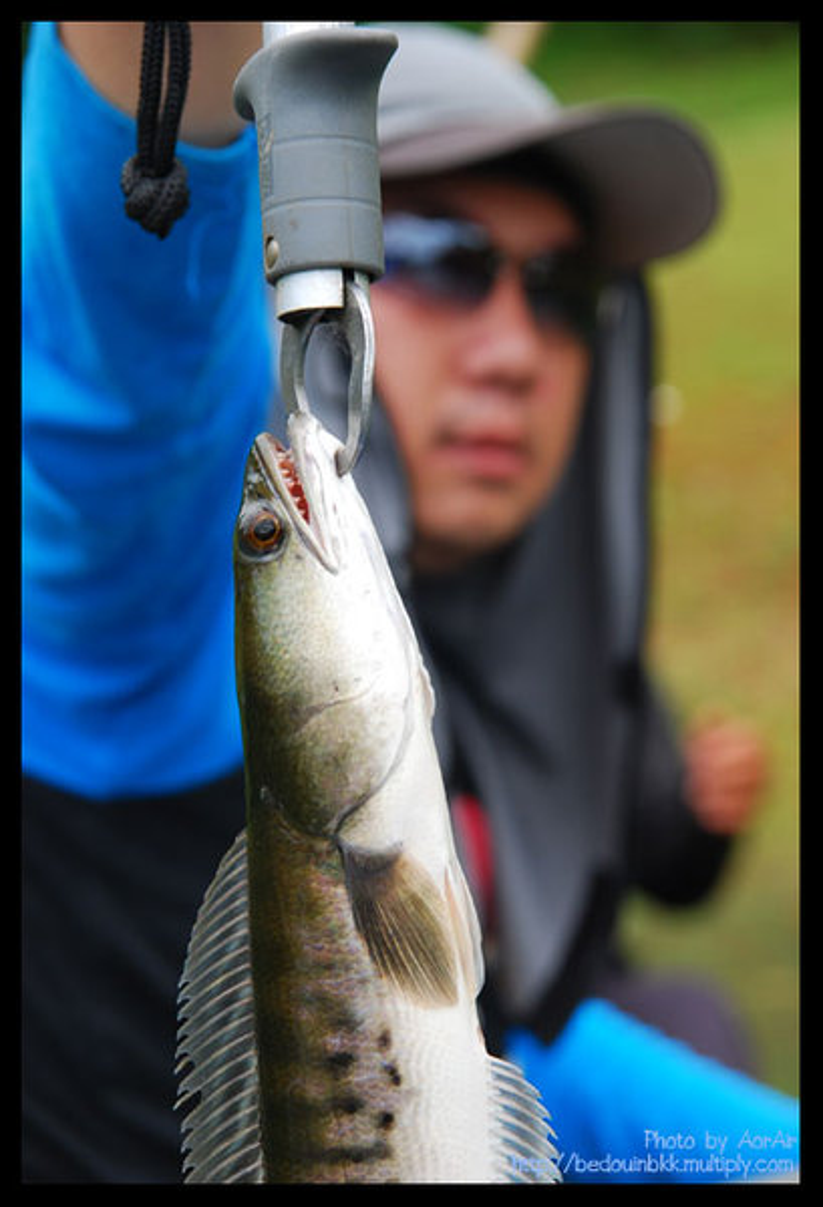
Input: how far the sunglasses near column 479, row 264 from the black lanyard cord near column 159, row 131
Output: 0.399 m or so.
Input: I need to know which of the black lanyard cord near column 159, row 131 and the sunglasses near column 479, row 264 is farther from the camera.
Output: The sunglasses is further away.
